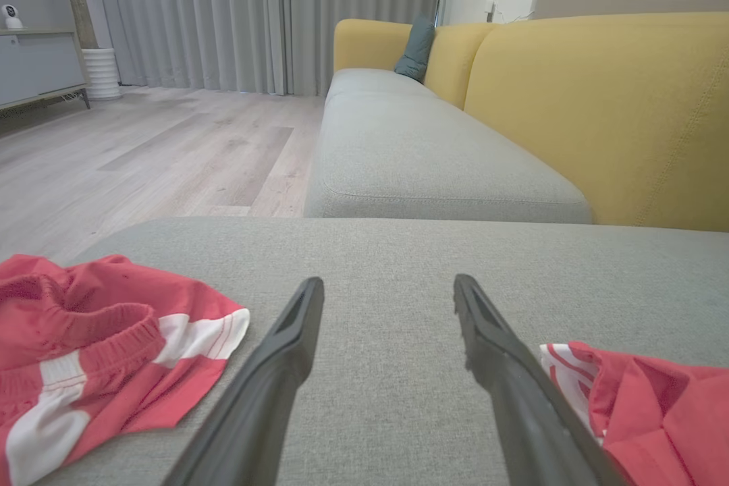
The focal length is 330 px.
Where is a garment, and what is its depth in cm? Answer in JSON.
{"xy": [97, 341], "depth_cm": 17.4}
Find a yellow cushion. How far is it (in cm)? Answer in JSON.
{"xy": [658, 102], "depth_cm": 55.8}
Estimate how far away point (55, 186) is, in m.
1.223
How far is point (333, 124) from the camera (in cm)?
94.7
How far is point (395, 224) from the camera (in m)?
0.416
